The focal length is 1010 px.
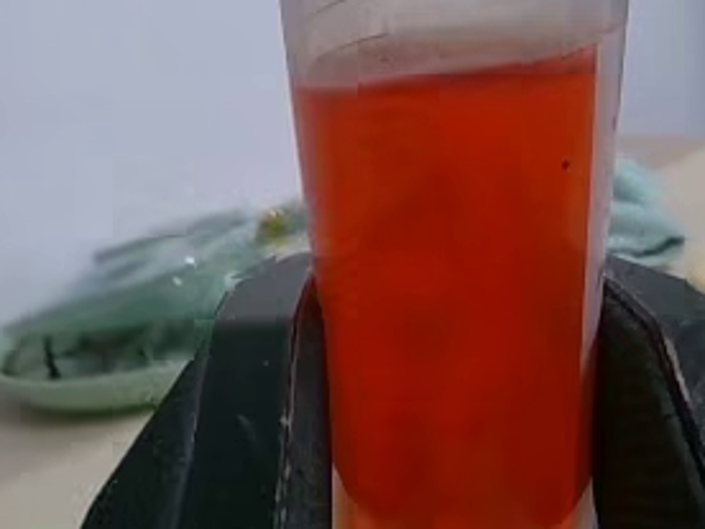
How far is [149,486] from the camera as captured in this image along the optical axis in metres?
0.066

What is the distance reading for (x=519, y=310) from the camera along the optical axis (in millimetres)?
77

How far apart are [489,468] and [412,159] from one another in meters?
0.028

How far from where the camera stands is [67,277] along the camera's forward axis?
0.676 meters

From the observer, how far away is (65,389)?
1.666ft

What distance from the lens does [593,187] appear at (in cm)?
7.7

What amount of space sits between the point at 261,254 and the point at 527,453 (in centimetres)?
50.2

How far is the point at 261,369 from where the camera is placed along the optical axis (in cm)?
7.5

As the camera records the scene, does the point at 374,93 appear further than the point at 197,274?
No

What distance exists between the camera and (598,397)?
8.7 cm

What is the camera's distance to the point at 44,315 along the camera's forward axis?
1.815 ft

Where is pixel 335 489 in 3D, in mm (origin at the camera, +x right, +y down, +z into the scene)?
(-1, 20, 93)

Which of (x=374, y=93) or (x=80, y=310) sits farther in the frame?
(x=80, y=310)

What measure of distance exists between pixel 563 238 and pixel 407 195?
13 mm

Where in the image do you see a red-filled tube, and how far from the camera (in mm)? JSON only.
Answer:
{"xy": [448, 353], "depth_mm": 79}

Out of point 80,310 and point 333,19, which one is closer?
point 333,19

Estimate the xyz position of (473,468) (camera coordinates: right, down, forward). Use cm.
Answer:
(1.0, 1.7, 8.4)

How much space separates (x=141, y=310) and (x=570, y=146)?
484mm
